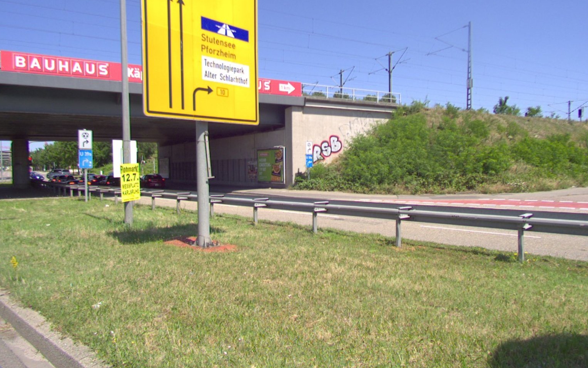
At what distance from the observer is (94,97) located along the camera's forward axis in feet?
77.0

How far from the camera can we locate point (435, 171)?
2421 cm

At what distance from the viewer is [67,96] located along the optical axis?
74.6 feet

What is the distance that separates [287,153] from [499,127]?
61.3 feet

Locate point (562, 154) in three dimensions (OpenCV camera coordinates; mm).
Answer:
(20089, -2166, 28931)

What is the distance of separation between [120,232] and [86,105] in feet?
58.7

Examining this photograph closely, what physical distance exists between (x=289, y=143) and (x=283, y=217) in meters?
15.4

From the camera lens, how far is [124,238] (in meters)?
8.08

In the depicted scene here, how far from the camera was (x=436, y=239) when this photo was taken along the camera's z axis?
352 inches

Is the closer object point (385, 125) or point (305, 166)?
point (305, 166)

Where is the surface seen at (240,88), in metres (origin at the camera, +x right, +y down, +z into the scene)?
(-1.08, -1.86, 7.66)

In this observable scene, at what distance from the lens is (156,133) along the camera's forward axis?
3396cm

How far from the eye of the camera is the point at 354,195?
24.5 meters

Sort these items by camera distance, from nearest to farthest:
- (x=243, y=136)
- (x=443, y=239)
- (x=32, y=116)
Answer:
(x=443, y=239), (x=32, y=116), (x=243, y=136)

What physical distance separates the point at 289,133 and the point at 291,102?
223 centimetres

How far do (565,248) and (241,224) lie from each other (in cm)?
735

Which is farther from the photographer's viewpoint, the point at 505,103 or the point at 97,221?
the point at 505,103

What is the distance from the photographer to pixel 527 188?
2276 cm

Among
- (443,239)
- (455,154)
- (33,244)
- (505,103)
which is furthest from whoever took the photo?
(505,103)

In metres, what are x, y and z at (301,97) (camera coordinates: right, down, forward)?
(0.55, -6.29, 28.59)

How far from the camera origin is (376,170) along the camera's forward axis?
82.2 feet

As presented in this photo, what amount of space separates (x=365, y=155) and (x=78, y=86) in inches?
728

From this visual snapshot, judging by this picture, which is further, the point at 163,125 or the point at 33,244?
the point at 163,125
